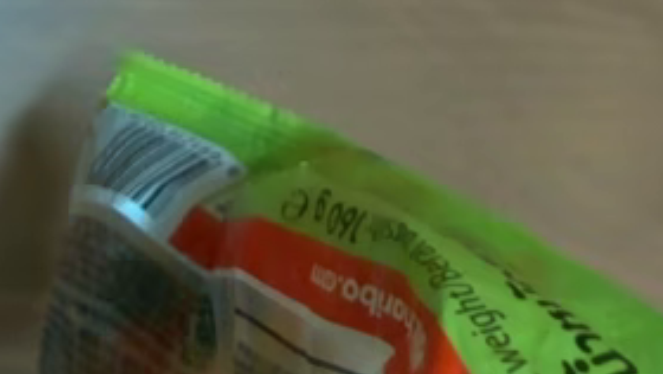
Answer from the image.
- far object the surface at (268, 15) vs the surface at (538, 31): the surface at (538, 31)
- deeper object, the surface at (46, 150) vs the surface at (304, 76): the surface at (304, 76)
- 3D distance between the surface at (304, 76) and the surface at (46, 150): 9 cm
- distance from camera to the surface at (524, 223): 35 cm
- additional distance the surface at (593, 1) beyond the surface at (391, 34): 6 cm
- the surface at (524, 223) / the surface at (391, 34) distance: 11 cm
